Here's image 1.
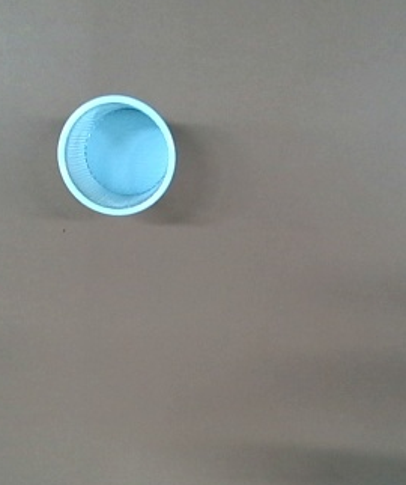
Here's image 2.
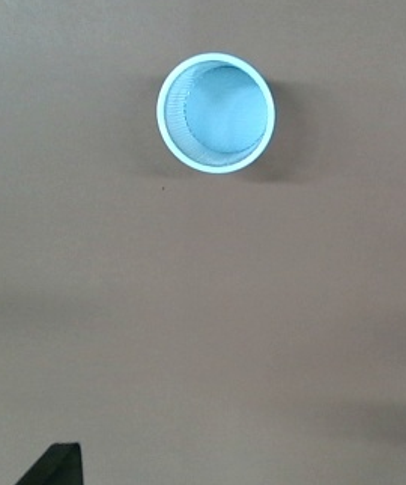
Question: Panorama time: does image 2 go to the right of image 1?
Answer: No.

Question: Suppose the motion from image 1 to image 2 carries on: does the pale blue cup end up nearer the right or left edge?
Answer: Right.

